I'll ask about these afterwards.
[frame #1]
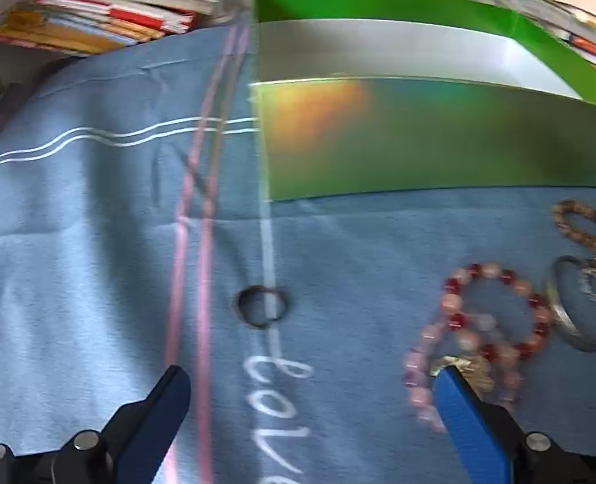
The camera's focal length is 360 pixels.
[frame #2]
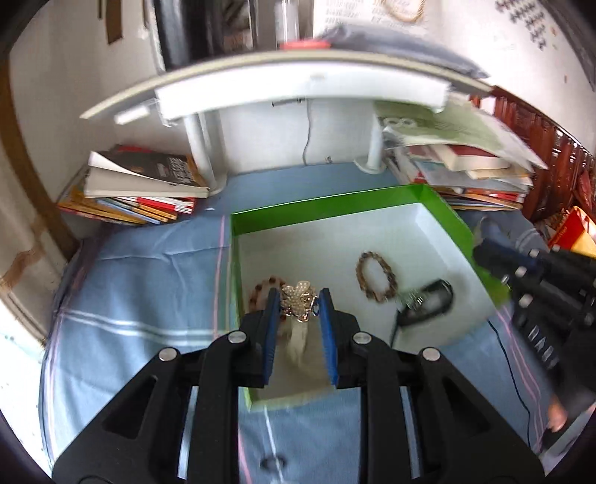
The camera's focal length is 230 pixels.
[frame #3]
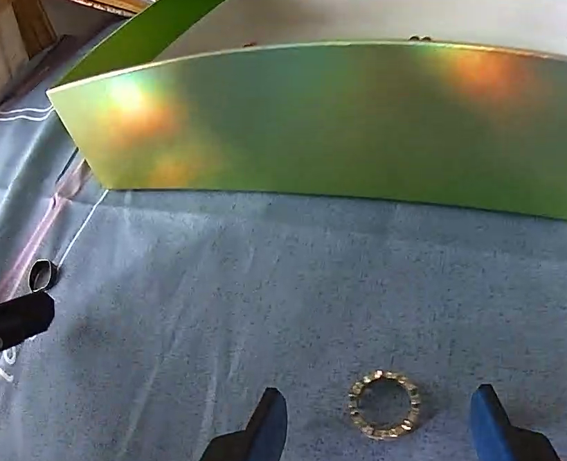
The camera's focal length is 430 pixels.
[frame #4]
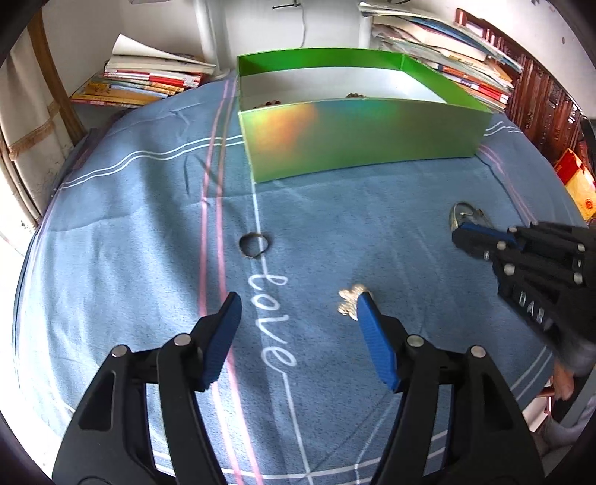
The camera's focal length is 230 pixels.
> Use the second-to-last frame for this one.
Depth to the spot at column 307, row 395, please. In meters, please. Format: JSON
{"result_m": 0.130}
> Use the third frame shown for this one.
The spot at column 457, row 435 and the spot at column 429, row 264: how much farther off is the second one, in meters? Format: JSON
{"result_m": 0.043}
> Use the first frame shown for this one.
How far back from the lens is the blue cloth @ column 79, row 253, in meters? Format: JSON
{"result_m": 0.176}
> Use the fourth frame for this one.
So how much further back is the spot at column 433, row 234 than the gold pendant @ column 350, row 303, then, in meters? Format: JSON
{"result_m": 0.026}
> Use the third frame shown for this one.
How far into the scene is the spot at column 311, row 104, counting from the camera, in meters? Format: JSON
{"result_m": 0.148}
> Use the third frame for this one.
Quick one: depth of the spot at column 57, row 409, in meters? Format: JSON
{"result_m": 0.153}
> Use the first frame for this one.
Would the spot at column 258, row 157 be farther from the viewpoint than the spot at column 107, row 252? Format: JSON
{"result": true}
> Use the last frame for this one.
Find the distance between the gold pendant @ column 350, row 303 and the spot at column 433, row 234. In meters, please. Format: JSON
{"result_m": 0.095}
